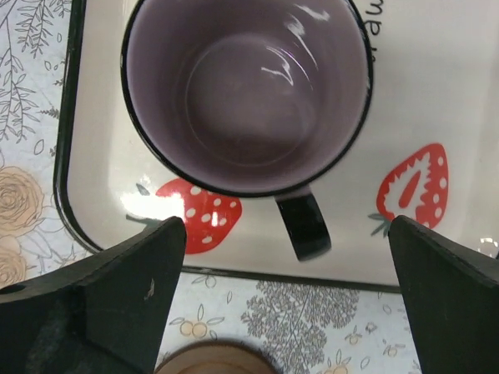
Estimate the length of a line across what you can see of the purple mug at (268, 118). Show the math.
True size ≈ 8.2 cm
Endpoints: (131, 118), (365, 118)
Size in the image = 365 - 131 = 234 px
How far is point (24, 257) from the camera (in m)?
0.21
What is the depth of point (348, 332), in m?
0.23
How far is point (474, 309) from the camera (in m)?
0.08
